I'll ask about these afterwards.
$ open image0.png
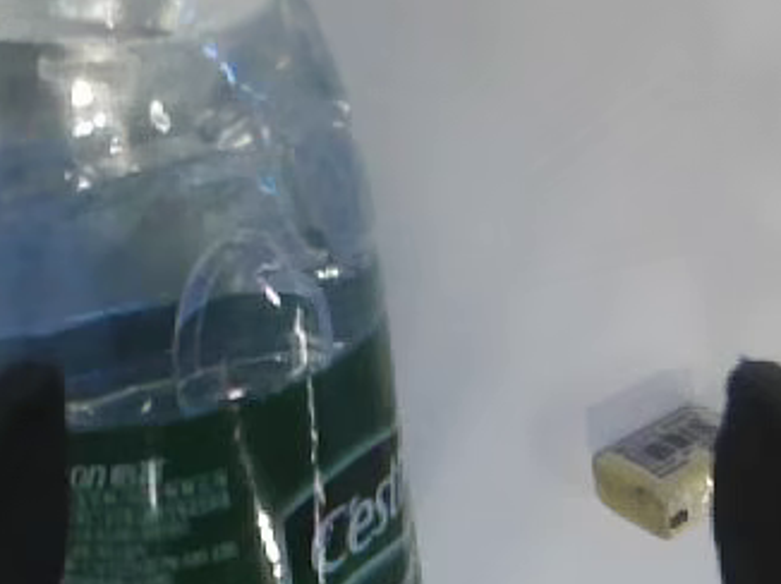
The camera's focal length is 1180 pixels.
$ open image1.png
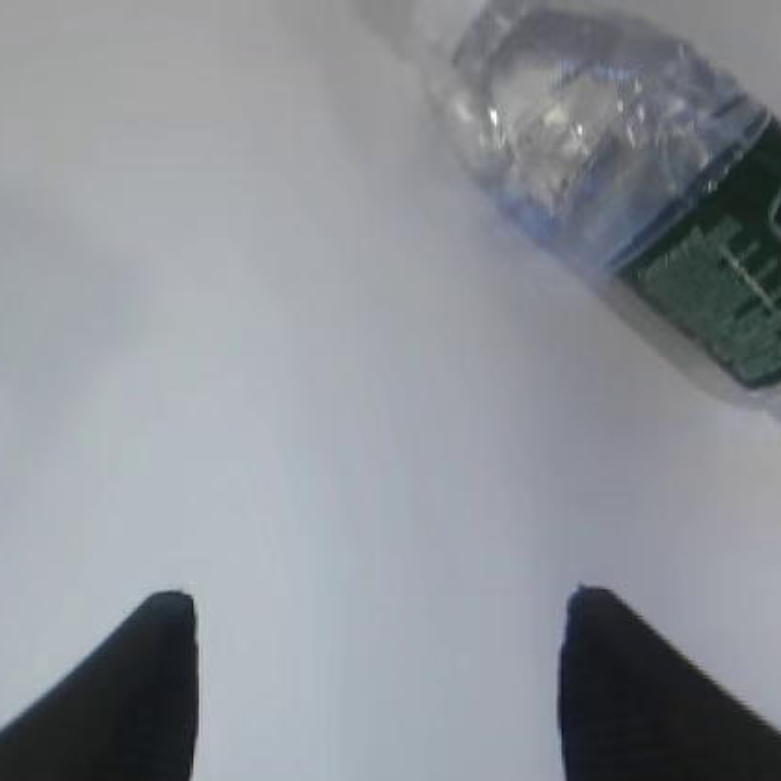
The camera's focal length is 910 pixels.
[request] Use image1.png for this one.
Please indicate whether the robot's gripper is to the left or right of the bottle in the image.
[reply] left
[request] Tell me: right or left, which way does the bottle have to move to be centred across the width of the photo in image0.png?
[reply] right
